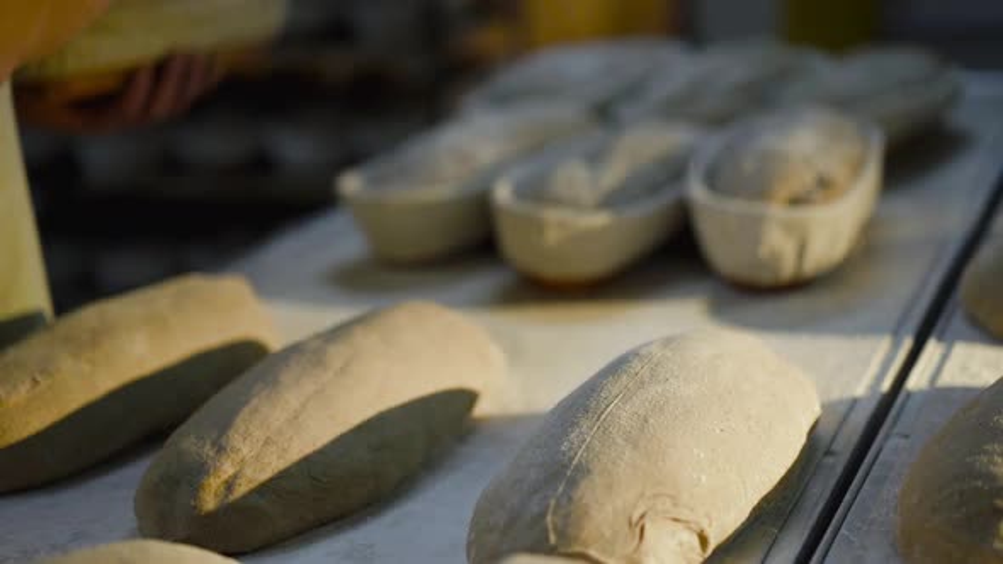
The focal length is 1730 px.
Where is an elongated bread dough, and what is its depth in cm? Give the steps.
Pixel: (320, 428)
Edge pixels: (140, 527), (487, 337)
Size in pixels = √((487 − 140)² + (527 − 337)²) = 396 px
Actual size ≈ 23.0 cm
Distance from the camera = focal length × actual size ÷ size in pixels = 1730 × 23.0 ÷ 396 = 100.5 cm
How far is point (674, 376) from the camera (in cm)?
97.8
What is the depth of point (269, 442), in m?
0.98
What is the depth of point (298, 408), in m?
1.00
